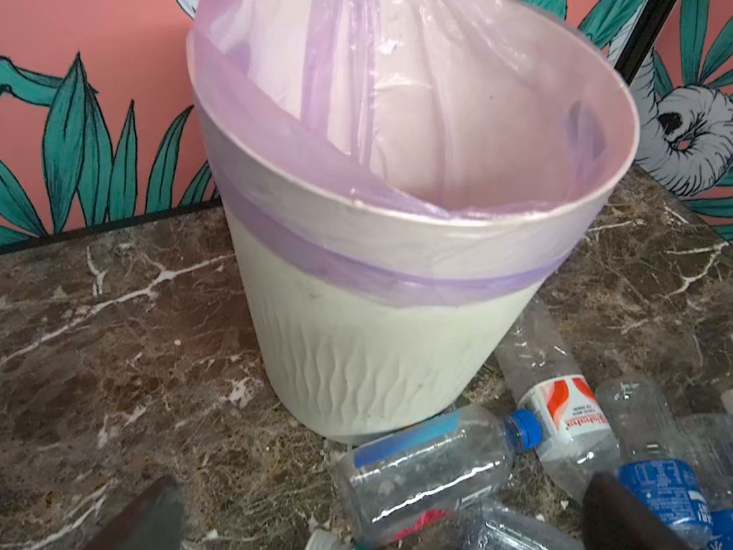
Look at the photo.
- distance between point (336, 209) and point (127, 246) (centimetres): 44
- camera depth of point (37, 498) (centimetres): 38
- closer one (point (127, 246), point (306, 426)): point (306, 426)
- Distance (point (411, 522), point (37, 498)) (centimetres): 30
